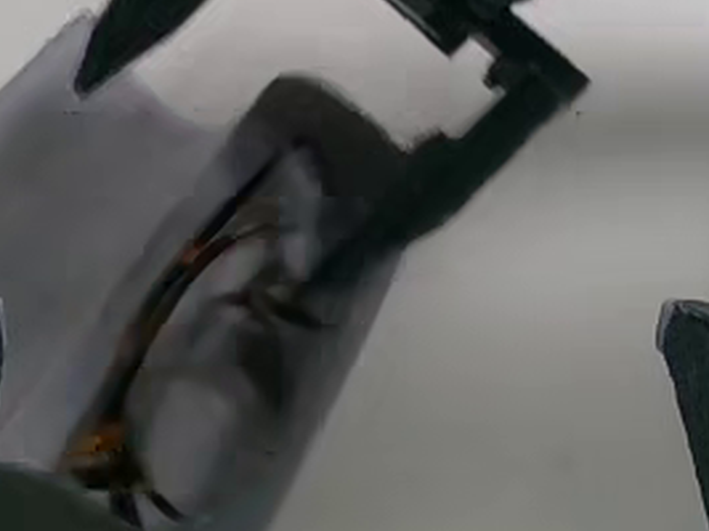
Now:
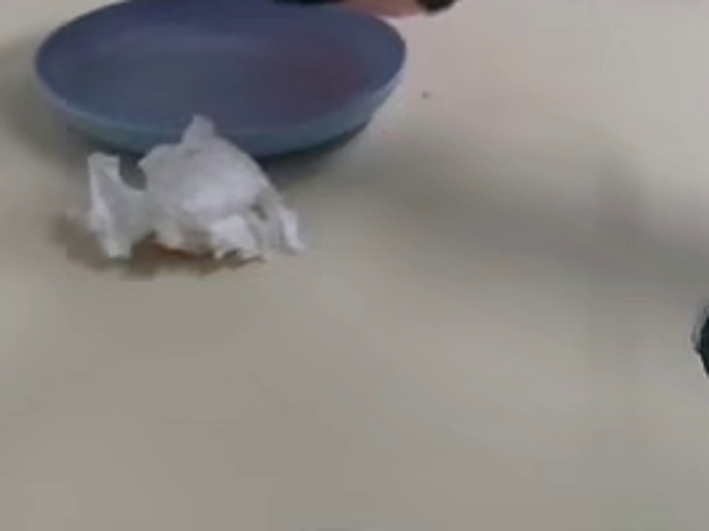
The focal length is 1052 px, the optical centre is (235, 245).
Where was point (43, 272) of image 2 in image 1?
out of view
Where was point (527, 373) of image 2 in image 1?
hidden
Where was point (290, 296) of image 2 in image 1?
out of view
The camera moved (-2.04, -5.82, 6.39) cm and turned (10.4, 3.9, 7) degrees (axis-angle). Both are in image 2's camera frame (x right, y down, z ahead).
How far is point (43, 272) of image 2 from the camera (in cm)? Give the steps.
Match in image 1: out of view, so can't triangulate
Depth ≈ 41.4 cm
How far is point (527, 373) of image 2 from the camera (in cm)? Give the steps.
Match in image 1: hidden, so can't triangulate
Depth ≈ 34.8 cm
